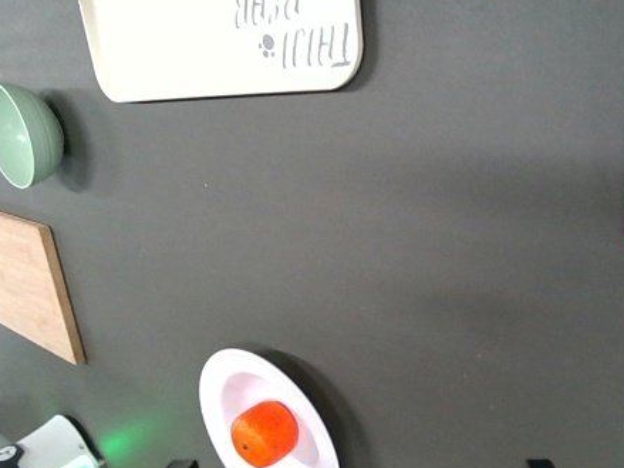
Is the wooden board at [16, 253] at a smaller or larger distance from the camera than the orange at [265, 431]? Say closer or farther.
Farther.
For a robot that picked up the wooden board at [16, 253], which way would it carry it to reach the orange at [265, 431], left or right in the frame?
Right.
Is the width of the orange at [265, 431] greater than 0.2 m? (yes/no)
No.
Tell me whether the orange at [265, 431] needs to go down or up in the image to reach the wooden board at [16, 253].
Up.
